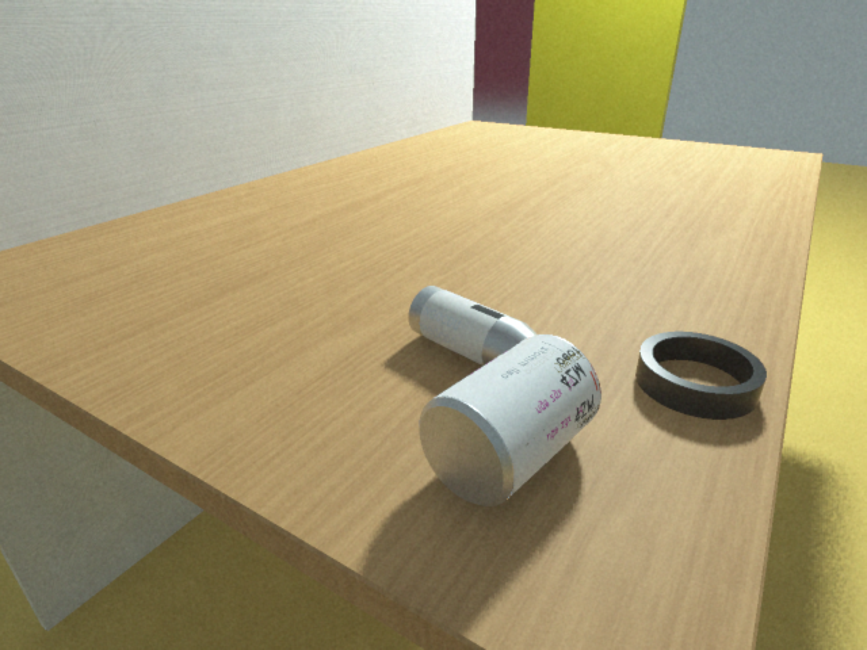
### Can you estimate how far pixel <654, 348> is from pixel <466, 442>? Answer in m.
0.23 m

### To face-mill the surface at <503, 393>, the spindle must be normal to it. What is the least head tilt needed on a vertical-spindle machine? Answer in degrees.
15°

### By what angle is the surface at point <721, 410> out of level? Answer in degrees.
90°

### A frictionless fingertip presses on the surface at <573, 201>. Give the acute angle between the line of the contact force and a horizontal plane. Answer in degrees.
90°

